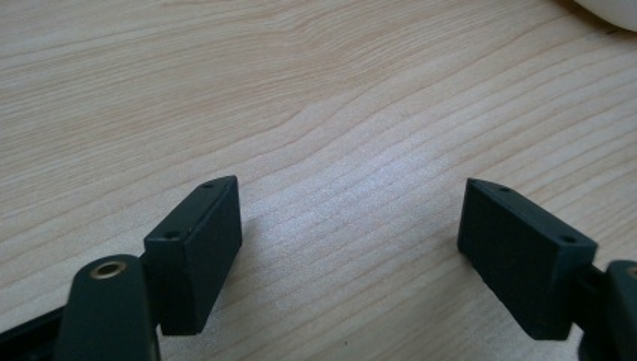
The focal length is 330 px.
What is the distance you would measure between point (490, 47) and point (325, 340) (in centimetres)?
15.3

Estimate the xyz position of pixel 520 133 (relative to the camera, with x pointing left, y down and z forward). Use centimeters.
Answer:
(-8.4, -2.0, 13.5)

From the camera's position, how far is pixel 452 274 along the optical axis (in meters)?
0.11

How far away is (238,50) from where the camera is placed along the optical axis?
0.15 metres

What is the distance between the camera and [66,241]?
0.11m

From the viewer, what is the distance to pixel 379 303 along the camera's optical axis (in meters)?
0.10

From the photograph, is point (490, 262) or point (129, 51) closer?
point (490, 262)

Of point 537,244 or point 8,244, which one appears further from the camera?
point 8,244

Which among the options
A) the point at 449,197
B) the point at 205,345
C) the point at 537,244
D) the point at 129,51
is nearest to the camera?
the point at 537,244

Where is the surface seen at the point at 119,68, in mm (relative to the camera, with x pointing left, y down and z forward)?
(90, -51, 147)

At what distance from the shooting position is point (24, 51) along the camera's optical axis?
15.0cm

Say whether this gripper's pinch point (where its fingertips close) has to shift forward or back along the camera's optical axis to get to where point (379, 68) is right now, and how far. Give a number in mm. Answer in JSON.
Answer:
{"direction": "forward", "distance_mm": 37}

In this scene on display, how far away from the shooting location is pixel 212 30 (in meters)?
0.16

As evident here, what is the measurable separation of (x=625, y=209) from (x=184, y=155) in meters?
0.17

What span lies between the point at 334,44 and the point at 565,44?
116 millimetres

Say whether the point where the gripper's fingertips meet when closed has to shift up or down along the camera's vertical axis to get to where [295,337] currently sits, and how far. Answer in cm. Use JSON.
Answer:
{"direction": "down", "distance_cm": 4.1}

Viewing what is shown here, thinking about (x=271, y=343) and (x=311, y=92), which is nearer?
(x=271, y=343)

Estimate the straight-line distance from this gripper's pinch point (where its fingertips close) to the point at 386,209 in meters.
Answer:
0.02

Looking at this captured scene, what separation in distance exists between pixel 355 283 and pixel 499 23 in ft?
0.50

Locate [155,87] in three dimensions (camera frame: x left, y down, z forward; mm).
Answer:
(71, -41, 142)

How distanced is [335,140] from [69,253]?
102 millimetres

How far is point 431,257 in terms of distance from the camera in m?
0.11

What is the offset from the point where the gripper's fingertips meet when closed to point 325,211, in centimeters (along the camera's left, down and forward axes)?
(0.7, 0.4, 0.5)

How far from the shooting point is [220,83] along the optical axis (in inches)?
5.68

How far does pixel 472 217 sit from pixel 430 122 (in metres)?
0.06

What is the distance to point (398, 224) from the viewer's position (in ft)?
0.38

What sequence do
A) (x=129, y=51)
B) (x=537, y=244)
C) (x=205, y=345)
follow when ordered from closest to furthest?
(x=537, y=244)
(x=205, y=345)
(x=129, y=51)
